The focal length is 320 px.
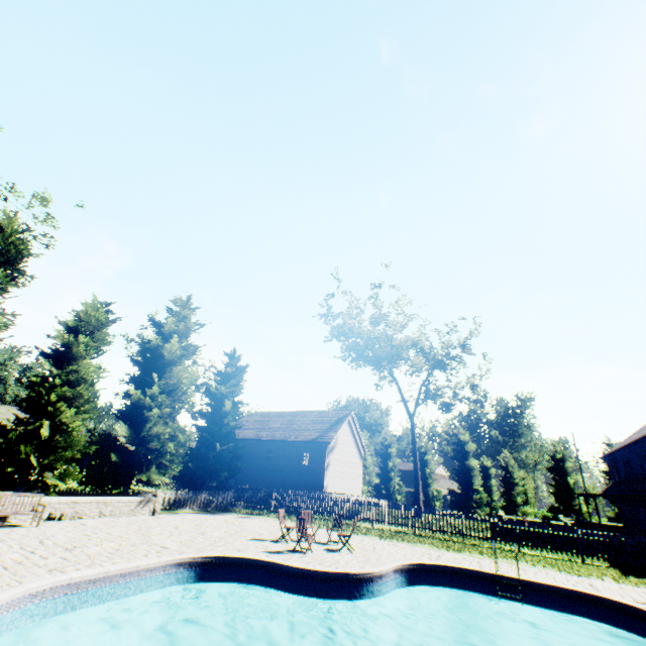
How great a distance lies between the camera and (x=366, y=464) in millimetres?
71625

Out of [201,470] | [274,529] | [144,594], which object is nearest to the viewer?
[144,594]

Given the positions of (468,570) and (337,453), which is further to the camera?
(337,453)

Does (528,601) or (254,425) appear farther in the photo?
(254,425)

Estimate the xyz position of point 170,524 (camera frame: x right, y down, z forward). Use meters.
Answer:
(-6.92, 9.11, 14.61)

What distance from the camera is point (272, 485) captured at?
119 ft

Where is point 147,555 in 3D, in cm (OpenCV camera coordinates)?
(-519, 689, 957)

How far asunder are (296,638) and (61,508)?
431 inches

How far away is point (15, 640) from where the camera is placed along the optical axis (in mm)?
6359

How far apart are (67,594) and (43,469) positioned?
9.55m

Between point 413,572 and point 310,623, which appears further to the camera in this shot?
point 413,572

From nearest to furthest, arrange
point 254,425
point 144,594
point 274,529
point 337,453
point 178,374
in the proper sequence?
1. point 144,594
2. point 274,529
3. point 178,374
4. point 337,453
5. point 254,425

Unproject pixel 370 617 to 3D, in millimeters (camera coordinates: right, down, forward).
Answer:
(1437, 8818, 9680)

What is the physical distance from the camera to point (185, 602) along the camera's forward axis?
9.46 metres

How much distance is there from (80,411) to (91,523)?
19.9 ft

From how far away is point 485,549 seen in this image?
1564 centimetres

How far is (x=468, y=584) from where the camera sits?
11.5 meters

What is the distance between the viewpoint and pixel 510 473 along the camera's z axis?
137 feet

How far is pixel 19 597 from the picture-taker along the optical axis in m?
6.41

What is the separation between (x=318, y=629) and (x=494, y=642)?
6.24 meters

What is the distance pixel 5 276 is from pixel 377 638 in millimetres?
19482

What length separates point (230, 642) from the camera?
9.49 meters

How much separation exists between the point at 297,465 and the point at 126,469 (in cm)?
2065
